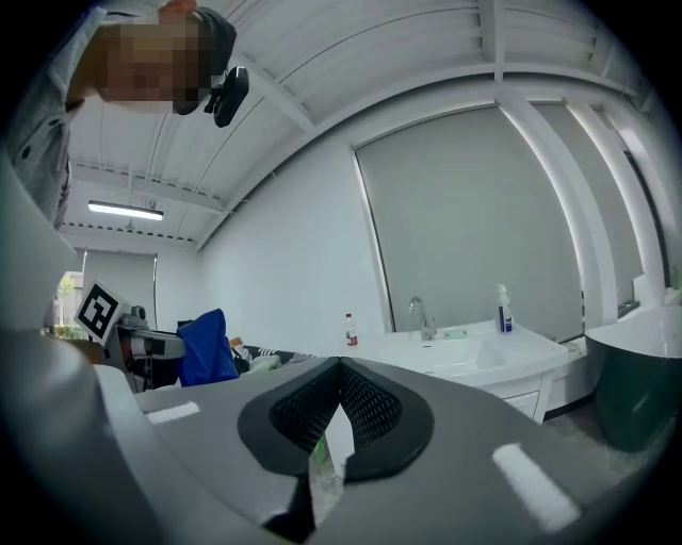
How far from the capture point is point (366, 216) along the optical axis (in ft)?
3.894

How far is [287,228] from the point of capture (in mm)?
1556

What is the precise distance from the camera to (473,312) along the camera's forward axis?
2.942 feet

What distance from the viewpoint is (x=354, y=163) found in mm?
1289

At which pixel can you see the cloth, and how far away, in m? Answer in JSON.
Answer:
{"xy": [208, 347], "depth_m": 0.163}

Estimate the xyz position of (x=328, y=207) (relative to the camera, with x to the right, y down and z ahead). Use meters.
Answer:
(-0.108, -0.582, 1.310)

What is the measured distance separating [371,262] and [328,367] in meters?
1.031

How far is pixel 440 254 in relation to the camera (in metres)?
1.028

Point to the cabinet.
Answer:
(522,403)

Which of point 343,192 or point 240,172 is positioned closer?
point 343,192

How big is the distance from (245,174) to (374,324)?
2.356 m

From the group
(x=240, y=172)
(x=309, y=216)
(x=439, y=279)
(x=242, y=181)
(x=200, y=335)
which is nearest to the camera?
(x=200, y=335)

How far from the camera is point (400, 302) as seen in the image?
1.153 m

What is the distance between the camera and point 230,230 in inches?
90.44

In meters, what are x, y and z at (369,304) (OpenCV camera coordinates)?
(0.191, 0.207, 1.082)

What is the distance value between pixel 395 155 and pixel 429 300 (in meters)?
1.264

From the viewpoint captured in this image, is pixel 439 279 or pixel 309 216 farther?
pixel 309 216

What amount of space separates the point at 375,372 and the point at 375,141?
186.2cm

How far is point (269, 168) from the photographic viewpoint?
5.240 ft
